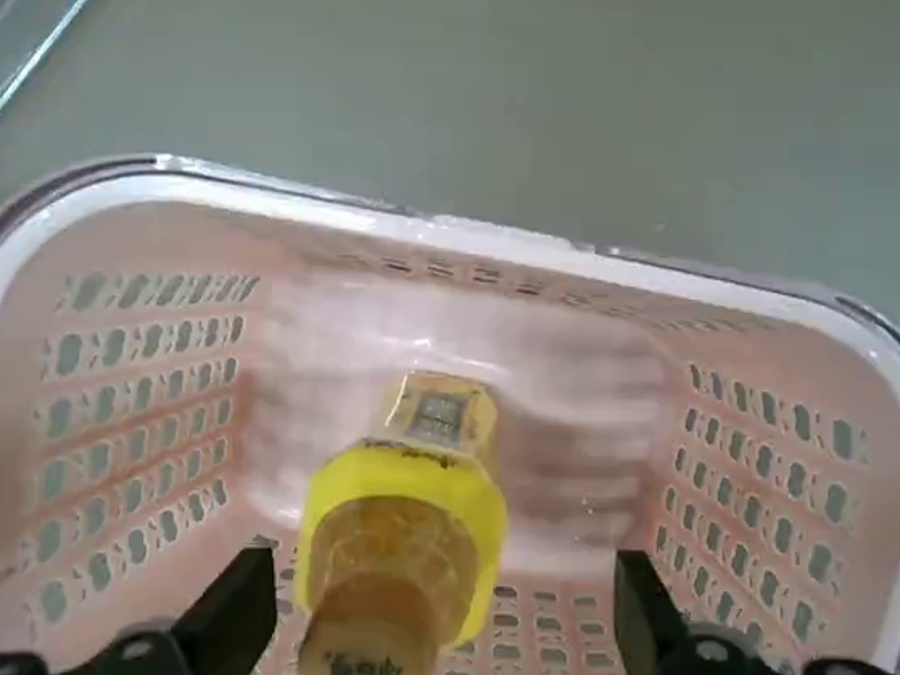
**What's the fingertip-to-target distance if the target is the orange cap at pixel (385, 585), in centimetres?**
1.8 cm

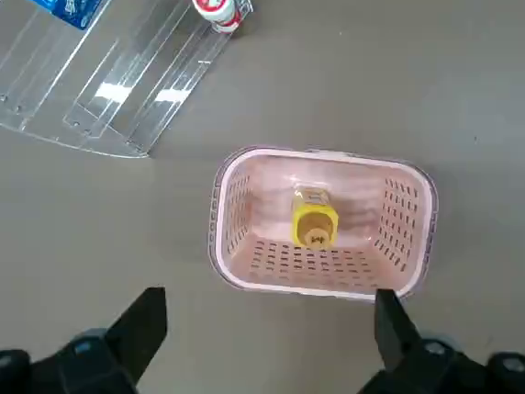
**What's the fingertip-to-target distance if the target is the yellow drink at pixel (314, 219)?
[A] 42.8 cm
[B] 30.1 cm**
B

